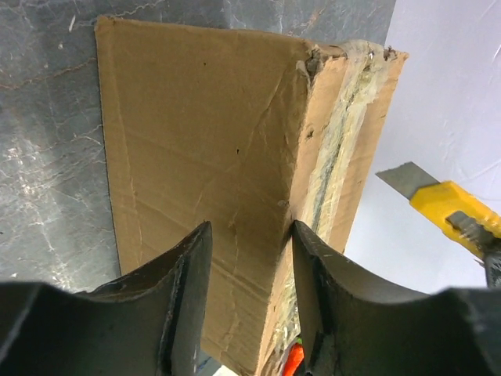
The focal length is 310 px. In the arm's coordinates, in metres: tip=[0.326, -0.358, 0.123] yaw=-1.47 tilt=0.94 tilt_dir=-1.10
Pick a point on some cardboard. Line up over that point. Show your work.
Cardboard: at (227, 123)
Spot straight below the gripper: (118, 161)
Gap right in the picture ≈ -0.003 m
Gap up in the picture ≈ 0.053 m
Picture right, in the arm's axes = (cos(yaw), sin(yaw)) = (cos(-1.47), sin(-1.47)) = (0.101, -0.995)
Picture up, in the arm's axes = (-sin(yaw), cos(yaw)) = (0.995, 0.101)
Move = gap right * picture right + gap up * picture up = -0.003 * (0.101, -0.995) + 0.053 * (0.995, 0.101) = (0.052, 0.008) m
Target = tip + move = (0.326, -0.358) + (0.052, 0.008) = (0.378, -0.350) m
Length of the move = sqrt(0.052^2 + 0.008^2) = 0.053 m
Lined up to begin with (within 0.02 m)? 0.053 >= 0.02, so no
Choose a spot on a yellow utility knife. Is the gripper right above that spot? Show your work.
Yellow utility knife: at (463, 218)
Spot straight below the gripper: (118, 161)
Gap right in the picture ≈ 0.058 m
Gap up in the picture ≈ 0.008 m (as if seen from straight overhead; perspective puts the point's pixel below the landing spot)
Picture right, in the arm's axes = (cos(yaw), sin(yaw)) = (cos(-1.47), sin(-1.47)) = (0.101, -0.995)
Picture up, in the arm's axes = (-sin(yaw), cos(yaw)) = (0.995, 0.101)
Move = gap right * picture right + gap up * picture up = 0.058 * (0.101, -0.995) + 0.008 * (0.995, 0.101) = (0.014, -0.057) m
Target = tip + move = (0.326, -0.358) + (0.014, -0.057) = (0.340, -0.415) m
Length of the move = sqrt(0.014^2 + (-0.057)^2) = 0.059 m
Lined up (within 0.02 m)? 0.059 >= 0.02, so no
